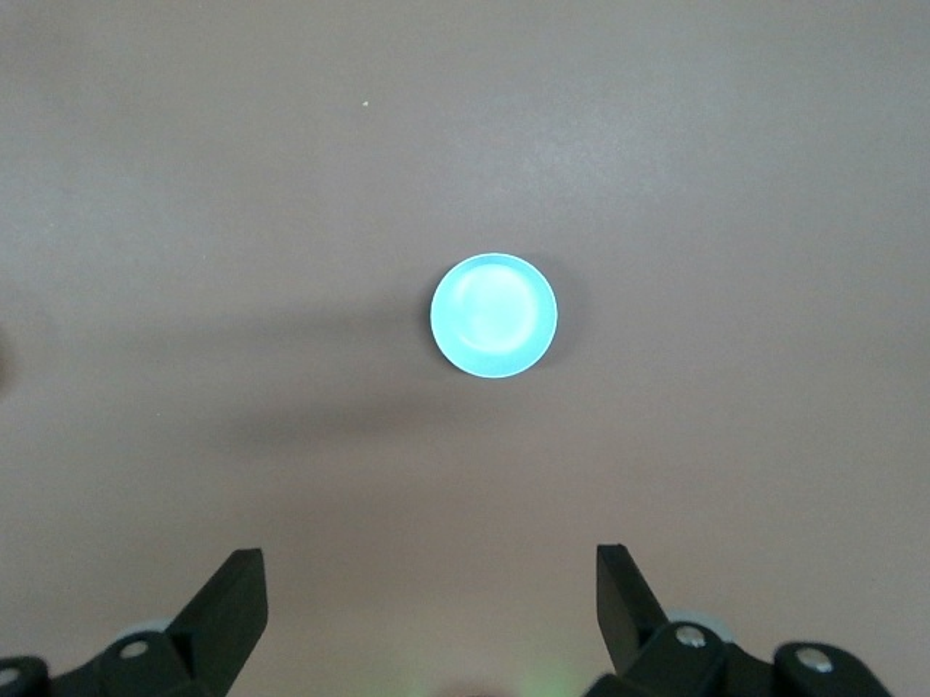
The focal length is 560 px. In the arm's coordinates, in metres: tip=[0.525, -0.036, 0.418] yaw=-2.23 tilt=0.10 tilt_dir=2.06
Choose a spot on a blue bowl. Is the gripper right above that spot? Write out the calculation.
Blue bowl: at (494, 315)
Spot straight below the gripper: (470, 324)
Offset right in the image: about 0.025 m
Offset up in the image: about 0.009 m
Image right, in the arm's axes = (cos(yaw), sin(yaw)) = (cos(-2.23), sin(-2.23)) = (-0.612, -0.790)
Image up, in the arm's axes = (-sin(yaw), cos(yaw)) = (0.790, -0.612)
Move = offset right * image right + offset up * image up = 0.025 * (-0.612, -0.790) + 0.009 * (0.790, -0.612) = (-0.008, -0.025) m
New position = tip + move = (0.525, -0.036) + (-0.008, -0.025) = (0.517, -0.061) m
Distance to move = sqrt((-0.008)^2 + (-0.025)^2) = 0.026 m
Lined up (within 0.02 m)? 0.026 >= 0.02, so no
